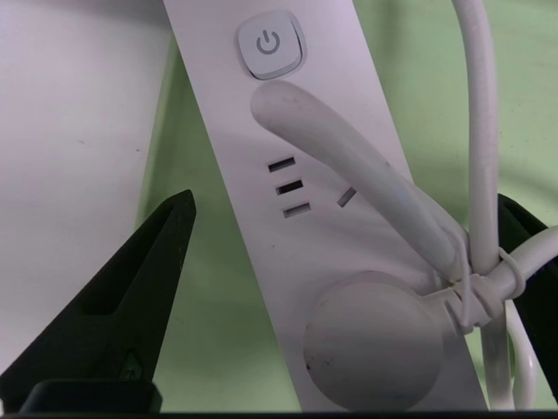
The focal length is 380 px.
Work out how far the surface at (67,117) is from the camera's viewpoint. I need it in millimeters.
149 millimeters

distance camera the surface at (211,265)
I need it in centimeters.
14.3 centimeters

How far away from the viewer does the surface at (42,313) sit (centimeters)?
15.1 centimeters

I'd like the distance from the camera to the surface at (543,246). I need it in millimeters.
82 millimeters

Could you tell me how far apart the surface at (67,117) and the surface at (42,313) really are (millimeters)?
77 millimeters

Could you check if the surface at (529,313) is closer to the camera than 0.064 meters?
no

